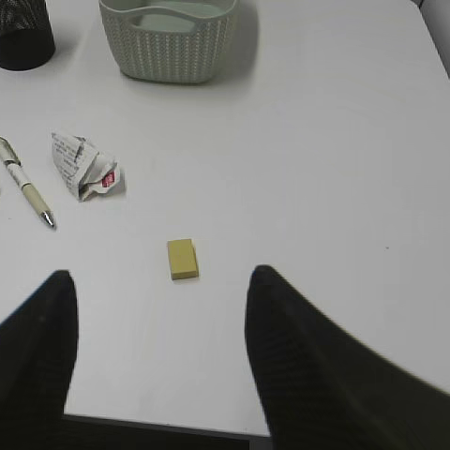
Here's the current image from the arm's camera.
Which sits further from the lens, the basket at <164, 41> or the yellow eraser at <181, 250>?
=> It would be the basket.
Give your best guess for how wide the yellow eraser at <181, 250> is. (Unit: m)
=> The yellow eraser at <181, 250>: about 0.021 m.
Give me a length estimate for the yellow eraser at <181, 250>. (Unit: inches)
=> Somewhere around 1.3 in.
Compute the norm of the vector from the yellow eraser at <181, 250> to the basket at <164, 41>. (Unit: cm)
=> I get 23.0 cm.
